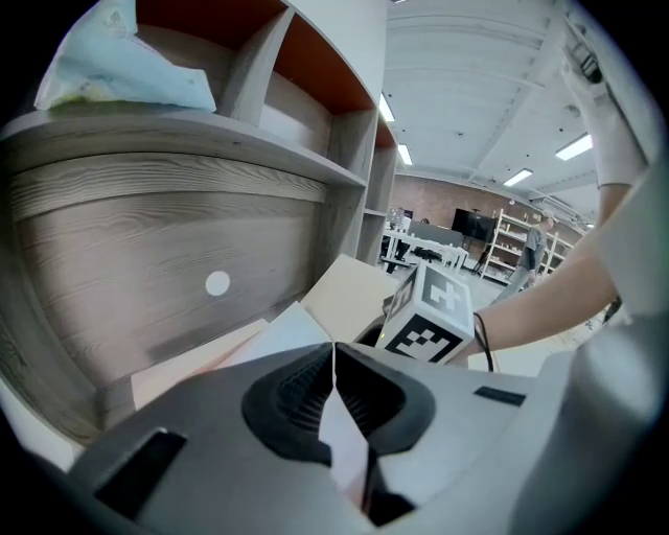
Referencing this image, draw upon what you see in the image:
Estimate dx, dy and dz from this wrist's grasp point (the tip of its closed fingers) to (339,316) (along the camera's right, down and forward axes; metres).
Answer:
(0.004, 0.051, 0.220)

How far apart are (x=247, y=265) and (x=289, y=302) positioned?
0.594 feet

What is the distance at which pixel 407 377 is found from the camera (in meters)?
0.056

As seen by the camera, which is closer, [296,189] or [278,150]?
[278,150]

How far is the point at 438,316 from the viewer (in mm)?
107

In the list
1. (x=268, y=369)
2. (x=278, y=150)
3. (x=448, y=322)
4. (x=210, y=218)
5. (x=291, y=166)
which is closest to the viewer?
(x=268, y=369)

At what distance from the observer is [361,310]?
33.1 cm

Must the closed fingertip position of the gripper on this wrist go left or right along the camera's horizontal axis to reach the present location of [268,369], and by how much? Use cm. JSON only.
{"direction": "left", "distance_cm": 3.9}

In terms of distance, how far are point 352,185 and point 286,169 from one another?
6.78 inches

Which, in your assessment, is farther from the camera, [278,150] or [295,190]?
[295,190]

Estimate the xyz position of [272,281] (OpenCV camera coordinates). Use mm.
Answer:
(-155, 36, 385)

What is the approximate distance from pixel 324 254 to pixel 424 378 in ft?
1.454

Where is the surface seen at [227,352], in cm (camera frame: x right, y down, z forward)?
(-16.1, 13.0, 19.6)

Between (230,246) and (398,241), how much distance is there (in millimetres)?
2801

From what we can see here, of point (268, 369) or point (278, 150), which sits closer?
point (268, 369)

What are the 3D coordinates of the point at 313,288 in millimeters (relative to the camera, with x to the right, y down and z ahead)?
(-50, 53, 383)

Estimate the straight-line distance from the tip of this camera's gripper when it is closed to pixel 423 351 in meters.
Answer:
0.077

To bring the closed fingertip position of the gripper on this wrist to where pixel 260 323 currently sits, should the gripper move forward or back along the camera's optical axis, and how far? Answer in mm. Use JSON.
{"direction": "forward", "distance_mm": 159}

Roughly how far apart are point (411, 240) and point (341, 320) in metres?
2.369

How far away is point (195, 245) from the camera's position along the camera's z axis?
0.685 feet

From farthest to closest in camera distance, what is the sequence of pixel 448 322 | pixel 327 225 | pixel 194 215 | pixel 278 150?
pixel 327 225, pixel 194 215, pixel 278 150, pixel 448 322

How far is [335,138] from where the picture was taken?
1.211ft

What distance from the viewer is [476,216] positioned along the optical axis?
3.279 metres

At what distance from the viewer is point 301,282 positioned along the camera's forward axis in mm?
489

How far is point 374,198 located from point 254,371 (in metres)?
0.659

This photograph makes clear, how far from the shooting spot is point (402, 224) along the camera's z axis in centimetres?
250.9

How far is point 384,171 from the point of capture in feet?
1.798
